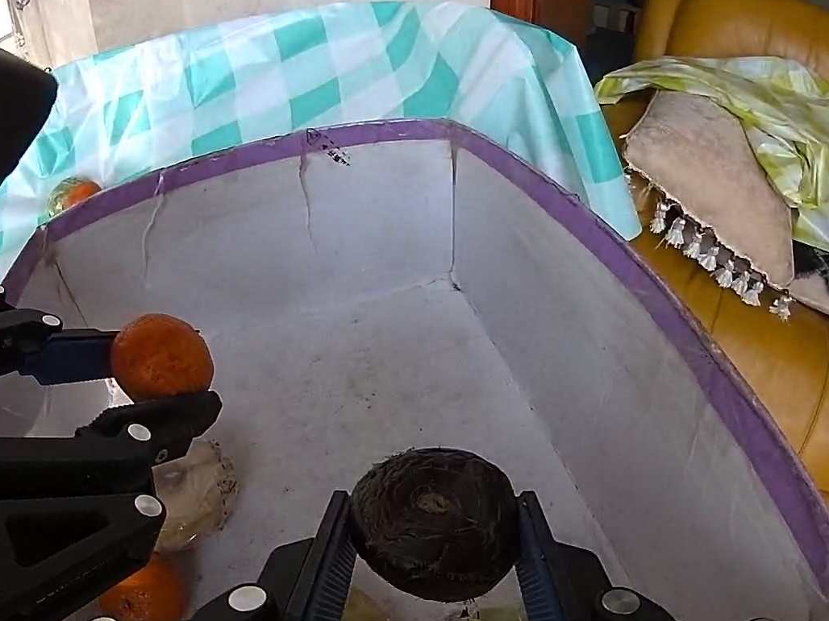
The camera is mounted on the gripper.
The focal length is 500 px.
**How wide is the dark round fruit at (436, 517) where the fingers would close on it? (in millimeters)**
About 37 mm.

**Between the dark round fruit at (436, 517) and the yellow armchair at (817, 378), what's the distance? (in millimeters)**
About 765 mm.

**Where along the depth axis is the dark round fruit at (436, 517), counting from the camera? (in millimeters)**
About 108 mm.

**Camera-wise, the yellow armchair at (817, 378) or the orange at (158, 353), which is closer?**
The orange.

